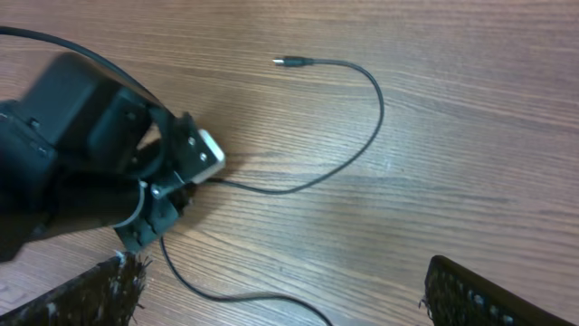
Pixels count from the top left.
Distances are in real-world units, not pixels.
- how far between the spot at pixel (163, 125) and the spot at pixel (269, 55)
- ~20.6 centimetres
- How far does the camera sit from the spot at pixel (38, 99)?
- ~17.5 centimetres
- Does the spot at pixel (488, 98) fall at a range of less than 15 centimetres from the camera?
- nope
